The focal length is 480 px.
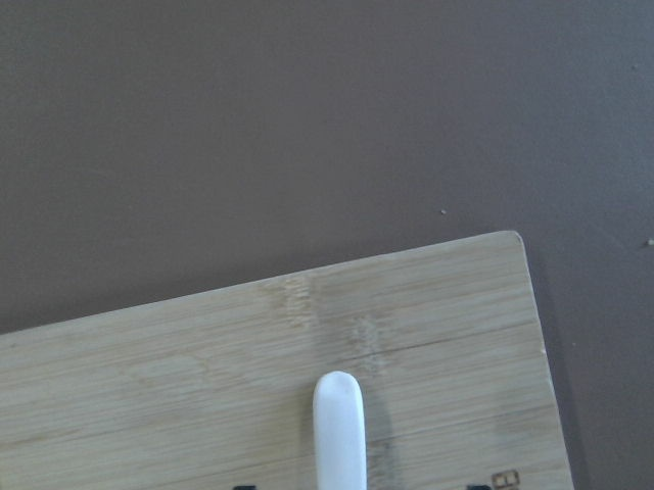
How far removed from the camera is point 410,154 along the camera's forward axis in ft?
0.619

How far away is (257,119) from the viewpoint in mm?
189

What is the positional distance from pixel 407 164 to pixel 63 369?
150mm

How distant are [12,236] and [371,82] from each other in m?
0.155

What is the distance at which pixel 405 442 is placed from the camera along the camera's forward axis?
171 mm

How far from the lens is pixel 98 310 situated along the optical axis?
18.7cm

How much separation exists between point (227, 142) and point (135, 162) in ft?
0.123

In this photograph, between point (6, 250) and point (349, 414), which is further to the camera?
point (6, 250)

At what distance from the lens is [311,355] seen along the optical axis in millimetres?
172

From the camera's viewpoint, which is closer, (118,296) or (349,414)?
(349,414)

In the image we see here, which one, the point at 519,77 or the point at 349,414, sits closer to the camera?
the point at 349,414

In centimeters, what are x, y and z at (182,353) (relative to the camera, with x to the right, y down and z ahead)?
(-5.3, 3.8, 17.3)

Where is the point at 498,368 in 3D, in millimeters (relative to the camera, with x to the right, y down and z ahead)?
(62, 43, 172)

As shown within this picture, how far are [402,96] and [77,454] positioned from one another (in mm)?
182

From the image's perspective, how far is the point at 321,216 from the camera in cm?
18.8

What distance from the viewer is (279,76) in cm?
18.9

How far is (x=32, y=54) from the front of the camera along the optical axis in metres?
0.190

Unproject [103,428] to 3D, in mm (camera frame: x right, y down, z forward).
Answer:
(-81, 66, 172)

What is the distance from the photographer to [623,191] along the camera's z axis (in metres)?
0.188

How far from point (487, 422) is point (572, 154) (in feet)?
0.357

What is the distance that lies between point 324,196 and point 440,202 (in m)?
0.046
